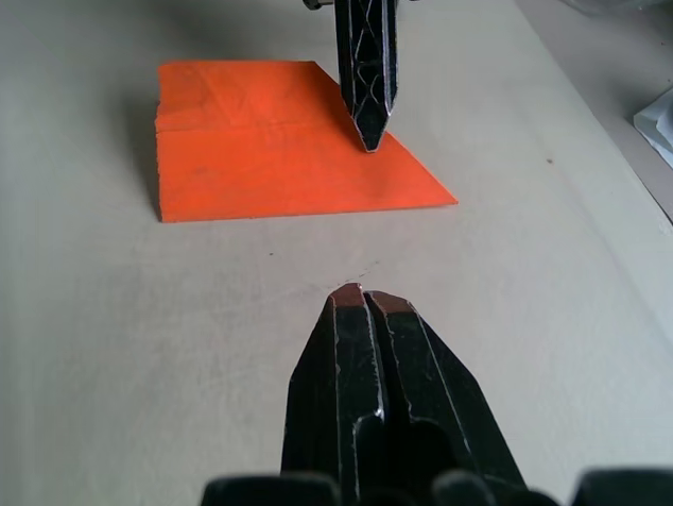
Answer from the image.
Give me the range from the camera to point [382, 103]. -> The depth is 186mm.
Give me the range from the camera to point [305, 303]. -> The depth is 183mm.
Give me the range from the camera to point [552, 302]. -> The depth is 217mm.
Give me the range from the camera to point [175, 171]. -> The depth is 177mm.
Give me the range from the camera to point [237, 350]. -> The depth is 167mm.
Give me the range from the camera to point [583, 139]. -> The depth is 281mm.
